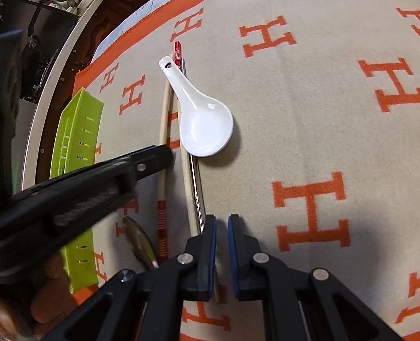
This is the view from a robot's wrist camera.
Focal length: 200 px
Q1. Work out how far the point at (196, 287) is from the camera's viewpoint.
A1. 67 mm

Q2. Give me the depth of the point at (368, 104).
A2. 89 mm

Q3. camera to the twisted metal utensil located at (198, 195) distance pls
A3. 141 mm

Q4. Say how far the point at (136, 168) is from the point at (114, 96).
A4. 192 mm

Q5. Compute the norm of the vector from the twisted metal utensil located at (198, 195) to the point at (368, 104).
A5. 135 mm

